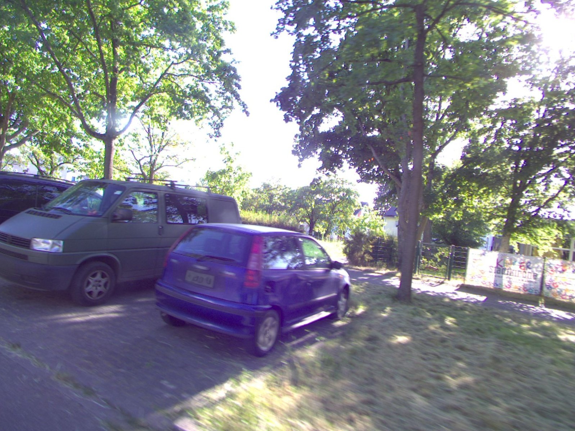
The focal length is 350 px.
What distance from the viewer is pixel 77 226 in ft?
15.8

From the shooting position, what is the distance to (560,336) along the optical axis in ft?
22.5

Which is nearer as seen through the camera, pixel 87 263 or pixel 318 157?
pixel 87 263

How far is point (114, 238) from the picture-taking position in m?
5.26

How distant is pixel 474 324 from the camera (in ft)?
22.4

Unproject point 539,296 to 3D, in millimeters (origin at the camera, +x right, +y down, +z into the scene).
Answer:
(9256, 2861, 13386)

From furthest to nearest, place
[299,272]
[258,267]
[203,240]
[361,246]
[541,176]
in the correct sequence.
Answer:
[361,246]
[541,176]
[299,272]
[203,240]
[258,267]

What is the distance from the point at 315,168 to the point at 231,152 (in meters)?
5.58

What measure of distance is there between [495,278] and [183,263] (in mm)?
14034

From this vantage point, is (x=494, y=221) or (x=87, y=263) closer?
(x=87, y=263)

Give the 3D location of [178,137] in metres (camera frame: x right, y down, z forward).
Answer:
(-7.80, -5.38, 25.13)

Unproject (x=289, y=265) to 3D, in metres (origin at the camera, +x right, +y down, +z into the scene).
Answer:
(0.01, 0.60, 4.36)

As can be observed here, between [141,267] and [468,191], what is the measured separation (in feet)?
50.9

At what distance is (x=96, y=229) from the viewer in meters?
5.01

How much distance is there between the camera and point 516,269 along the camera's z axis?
46.1ft

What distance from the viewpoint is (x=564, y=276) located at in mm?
13325

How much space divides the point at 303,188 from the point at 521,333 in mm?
51384

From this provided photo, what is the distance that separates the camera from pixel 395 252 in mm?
20501

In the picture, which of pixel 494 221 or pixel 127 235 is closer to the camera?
pixel 127 235

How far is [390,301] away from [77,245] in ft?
20.1

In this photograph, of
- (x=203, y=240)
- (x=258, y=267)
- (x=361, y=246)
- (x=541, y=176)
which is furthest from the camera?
(x=361, y=246)

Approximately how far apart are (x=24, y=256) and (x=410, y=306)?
7.10 m

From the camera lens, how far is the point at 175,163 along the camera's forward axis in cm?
2583
